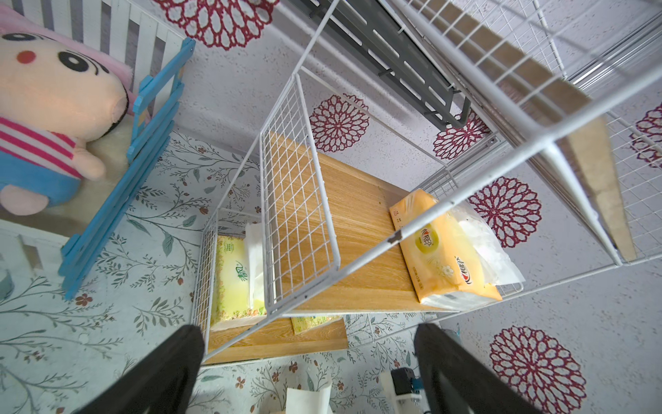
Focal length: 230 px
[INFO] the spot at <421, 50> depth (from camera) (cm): 46.4
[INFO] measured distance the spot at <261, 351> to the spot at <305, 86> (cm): 49.7
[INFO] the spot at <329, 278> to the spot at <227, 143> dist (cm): 54.6
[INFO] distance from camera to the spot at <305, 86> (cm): 52.2
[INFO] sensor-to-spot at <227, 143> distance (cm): 58.5
